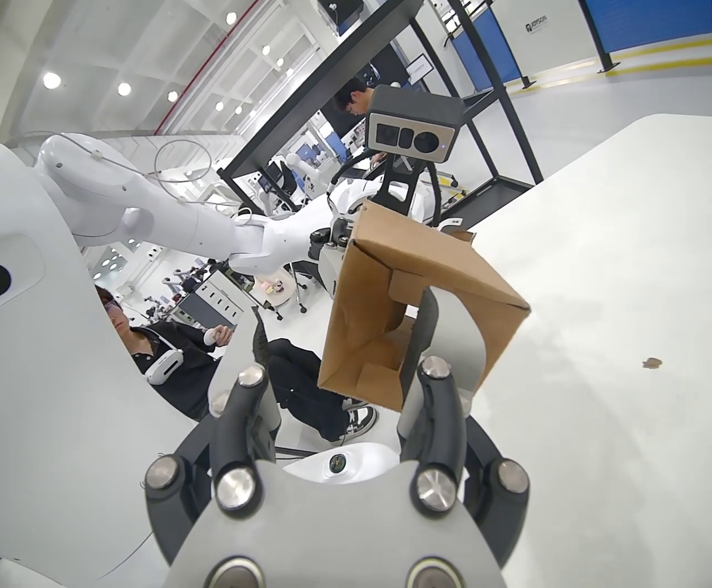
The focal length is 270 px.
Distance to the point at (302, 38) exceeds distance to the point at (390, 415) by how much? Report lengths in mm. Approximately 3437 millimetres.
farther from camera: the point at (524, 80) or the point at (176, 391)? The point at (524, 80).
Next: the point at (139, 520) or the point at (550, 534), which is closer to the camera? The point at (550, 534).
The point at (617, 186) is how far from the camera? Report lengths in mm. Approximately 361 millimetres.
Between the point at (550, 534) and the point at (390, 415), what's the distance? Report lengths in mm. Approximately 856 millimetres.
